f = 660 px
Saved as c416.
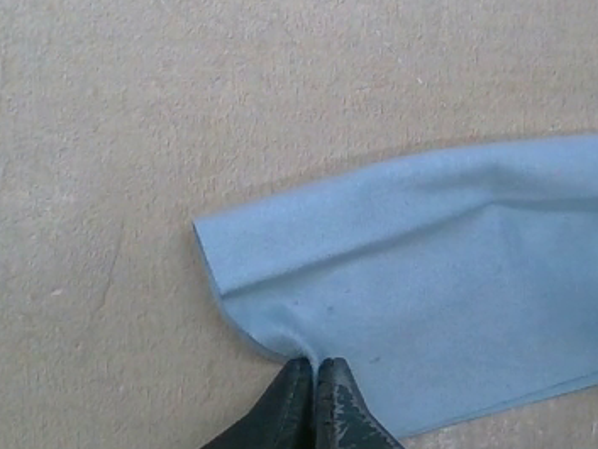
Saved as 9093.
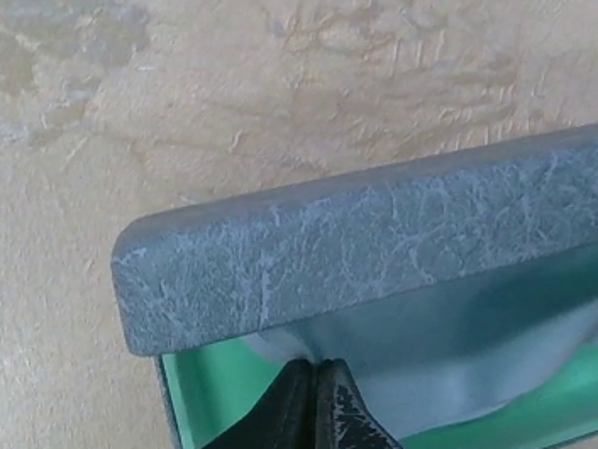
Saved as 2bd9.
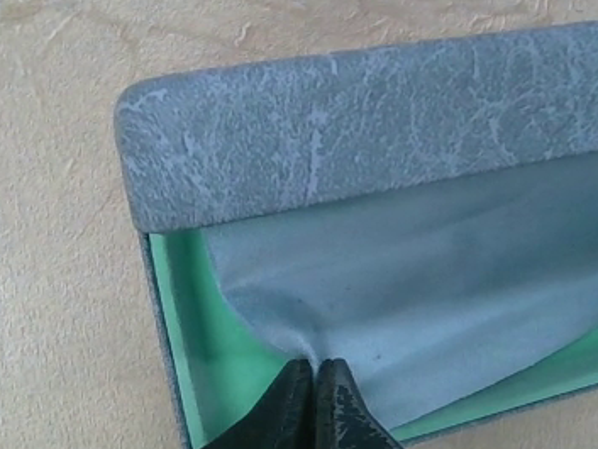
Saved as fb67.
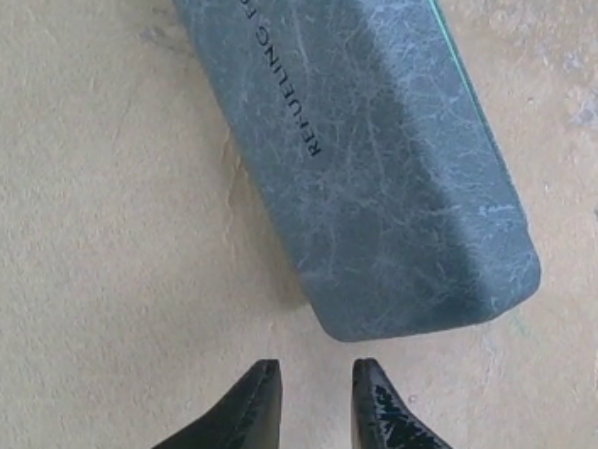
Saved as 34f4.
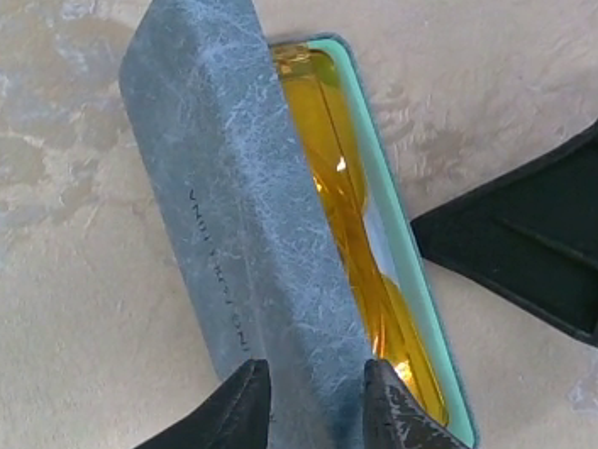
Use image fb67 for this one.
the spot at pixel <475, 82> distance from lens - 231 millimetres
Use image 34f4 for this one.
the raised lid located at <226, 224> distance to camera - 171 millimetres
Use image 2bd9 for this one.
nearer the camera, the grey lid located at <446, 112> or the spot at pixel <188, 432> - The grey lid located at <446, 112>
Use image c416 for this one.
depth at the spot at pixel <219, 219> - 147 millimetres
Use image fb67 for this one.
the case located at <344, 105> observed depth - 137 millimetres
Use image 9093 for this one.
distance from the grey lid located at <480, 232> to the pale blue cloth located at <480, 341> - 63 millimetres
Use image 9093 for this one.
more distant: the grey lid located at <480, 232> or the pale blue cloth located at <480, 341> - The pale blue cloth
